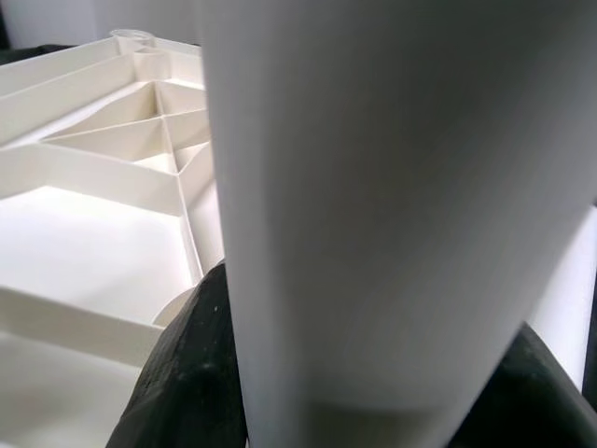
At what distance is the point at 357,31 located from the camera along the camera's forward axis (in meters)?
0.041

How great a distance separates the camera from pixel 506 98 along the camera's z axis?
1.68 inches

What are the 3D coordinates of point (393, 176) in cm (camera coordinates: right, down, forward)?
(1.2, -0.5, 4.7)

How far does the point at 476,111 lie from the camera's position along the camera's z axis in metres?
0.043

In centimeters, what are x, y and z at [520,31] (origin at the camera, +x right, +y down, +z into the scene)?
(2.3, -2.0, 3.9)

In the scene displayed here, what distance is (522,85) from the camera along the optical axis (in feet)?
0.138

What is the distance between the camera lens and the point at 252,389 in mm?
59

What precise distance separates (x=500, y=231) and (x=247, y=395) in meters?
0.045

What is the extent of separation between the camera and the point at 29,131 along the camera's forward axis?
0.920 feet

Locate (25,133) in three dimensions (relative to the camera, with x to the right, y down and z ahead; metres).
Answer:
(-0.201, -0.064, 0.276)

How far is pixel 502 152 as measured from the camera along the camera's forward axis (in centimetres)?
4.6

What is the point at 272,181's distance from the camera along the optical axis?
5.3cm

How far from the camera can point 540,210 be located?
52mm

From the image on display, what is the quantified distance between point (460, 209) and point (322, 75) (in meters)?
0.024

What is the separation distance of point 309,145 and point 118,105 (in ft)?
1.089

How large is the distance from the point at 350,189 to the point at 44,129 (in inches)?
12.59

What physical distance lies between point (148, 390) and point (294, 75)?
0.049m
